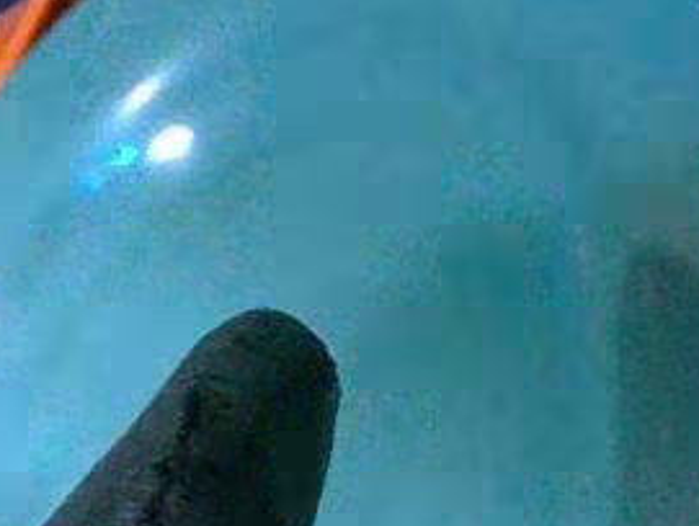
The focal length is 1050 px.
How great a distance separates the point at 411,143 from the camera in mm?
175

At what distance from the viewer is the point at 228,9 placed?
0.695 feet

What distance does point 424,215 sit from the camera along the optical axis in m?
0.17

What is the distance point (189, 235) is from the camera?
0.21 m

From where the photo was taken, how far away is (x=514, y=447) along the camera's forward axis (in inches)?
5.31

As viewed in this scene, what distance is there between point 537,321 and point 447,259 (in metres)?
0.02

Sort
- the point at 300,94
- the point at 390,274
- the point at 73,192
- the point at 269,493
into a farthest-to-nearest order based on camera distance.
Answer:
the point at 73,192
the point at 300,94
the point at 390,274
the point at 269,493

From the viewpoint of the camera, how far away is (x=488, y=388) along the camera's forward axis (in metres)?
0.14

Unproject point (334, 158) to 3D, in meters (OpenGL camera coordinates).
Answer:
(-0.002, 0.019, -0.189)

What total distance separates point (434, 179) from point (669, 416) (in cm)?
6.7

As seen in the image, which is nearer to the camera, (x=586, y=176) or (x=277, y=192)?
(x=586, y=176)

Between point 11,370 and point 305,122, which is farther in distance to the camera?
point 11,370

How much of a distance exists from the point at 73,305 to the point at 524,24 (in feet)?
0.41

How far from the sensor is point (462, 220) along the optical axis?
16.0cm

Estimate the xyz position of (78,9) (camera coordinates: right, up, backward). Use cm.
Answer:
(-5.5, 5.3, -22.9)

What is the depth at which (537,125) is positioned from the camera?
0.15m

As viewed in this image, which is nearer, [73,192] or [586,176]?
[586,176]

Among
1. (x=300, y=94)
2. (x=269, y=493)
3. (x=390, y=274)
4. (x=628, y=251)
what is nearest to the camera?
(x=269, y=493)

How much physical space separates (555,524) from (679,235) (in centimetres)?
3.8

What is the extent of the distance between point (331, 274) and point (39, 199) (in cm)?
9.4

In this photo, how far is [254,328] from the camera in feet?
0.31

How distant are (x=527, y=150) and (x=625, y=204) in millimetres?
26

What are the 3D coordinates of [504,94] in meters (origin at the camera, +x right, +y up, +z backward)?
(0.024, 0.026, -0.158)
